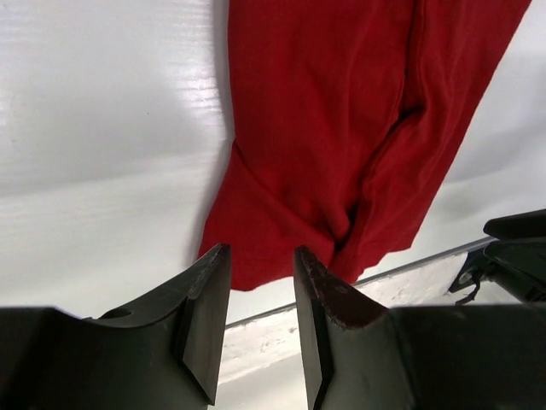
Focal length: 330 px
the point at 262,371 or the point at 314,365 nearer to camera
Use a full sentence.
Answer: Depth-wise, of the point at 262,371 and the point at 314,365, the nearer is the point at 314,365.
Please tell me the depth of the point at 298,81 as seen from the camera. (in cm) Answer in a sentence.
Answer: The distance between the camera and the point at 298,81 comes out to 16.5 cm.
Which is farther out, the point at 274,345 or the point at 528,266? Use a full sentence.
Answer: Out of the point at 274,345 and the point at 528,266, the one further from the camera is the point at 274,345.
How far back from the lens is the point at 137,178 (cm)? Use a full sentence.
Answer: The camera sees the point at 137,178 at a depth of 17.0 cm.
The point at 274,345 is how far from the point at 314,365 (cm)? Use a full sentence.
Answer: The segment joining the point at 314,365 and the point at 274,345 has a length of 27.1 cm.
If you measured straight from the point at 137,178 to the point at 298,81 with a ruler, what would you get (cm)? Use a full sentence.
Answer: The segment joining the point at 137,178 and the point at 298,81 has a length of 9.5 cm.
